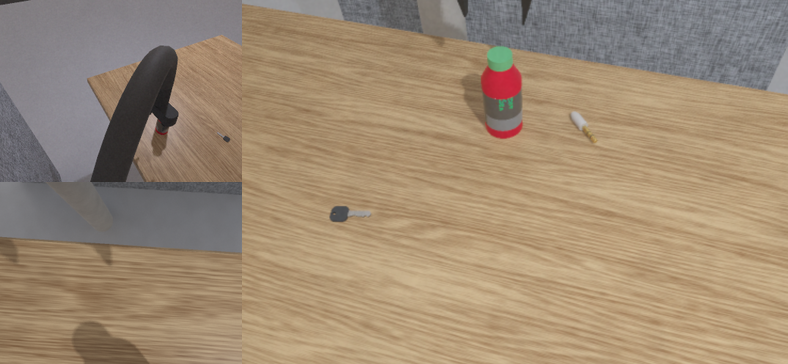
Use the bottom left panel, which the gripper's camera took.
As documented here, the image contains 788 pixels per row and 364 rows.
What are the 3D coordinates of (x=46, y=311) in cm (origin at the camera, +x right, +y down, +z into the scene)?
(-6.7, 3.5, 25.6)

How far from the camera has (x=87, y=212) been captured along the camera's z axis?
34.53 inches

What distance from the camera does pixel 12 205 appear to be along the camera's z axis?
1.21 metres

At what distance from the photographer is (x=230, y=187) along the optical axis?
1.04 metres

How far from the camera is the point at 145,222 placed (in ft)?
3.75

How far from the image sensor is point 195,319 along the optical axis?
24.0 centimetres

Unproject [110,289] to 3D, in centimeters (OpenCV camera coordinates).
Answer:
(-0.9, 1.5, 25.0)

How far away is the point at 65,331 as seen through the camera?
9.98 inches

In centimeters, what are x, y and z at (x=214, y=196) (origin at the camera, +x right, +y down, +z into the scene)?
(37.3, -30.5, 111.3)

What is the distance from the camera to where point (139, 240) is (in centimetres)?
114.2

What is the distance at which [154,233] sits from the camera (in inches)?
44.70

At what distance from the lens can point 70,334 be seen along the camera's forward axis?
0.25m
